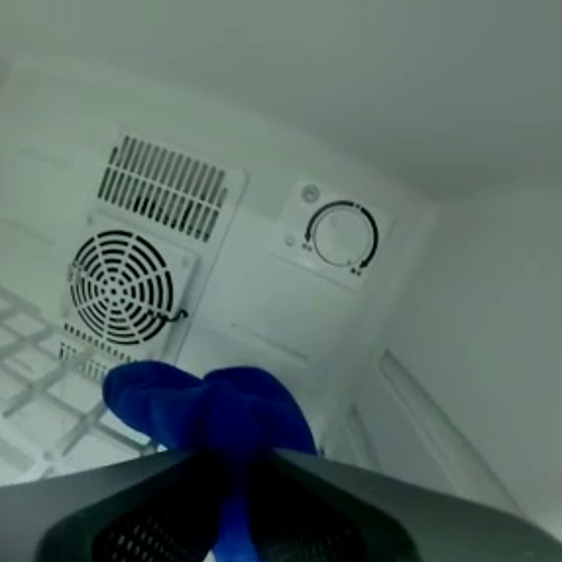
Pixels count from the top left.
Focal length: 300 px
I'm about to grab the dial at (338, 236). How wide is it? Looks like 47 millimeters.
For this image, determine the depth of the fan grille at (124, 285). It's about 189 millimeters away.
